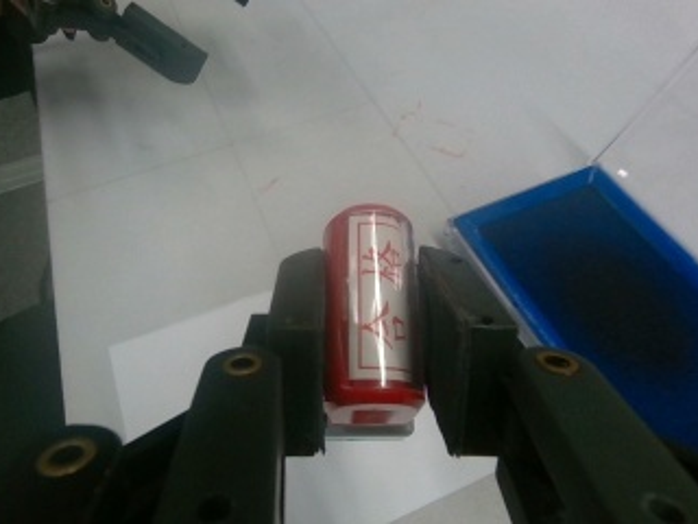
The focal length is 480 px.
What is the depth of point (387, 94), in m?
0.30
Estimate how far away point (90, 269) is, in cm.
23.3
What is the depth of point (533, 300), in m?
0.20
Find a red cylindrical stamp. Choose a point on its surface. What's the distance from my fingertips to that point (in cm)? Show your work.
Where the fingertips would meet: at (366, 289), depth ≈ 11.2 cm
Red cylindrical stamp: at (371, 389), depth ≈ 8.2 cm
Ahead = object depth - fingertip depth = 8.2 - 11.2 = -3.0 cm
Right of the fingertips ≈ -0.1 cm
Down from the fingertips ≈ 1.6 cm
Total distance = sqrt(ahead^2 + right^2 + down^2) = sqrt((-3.0)^2 + (-0.1)^2 + 1.6^2) = 3.4 cm
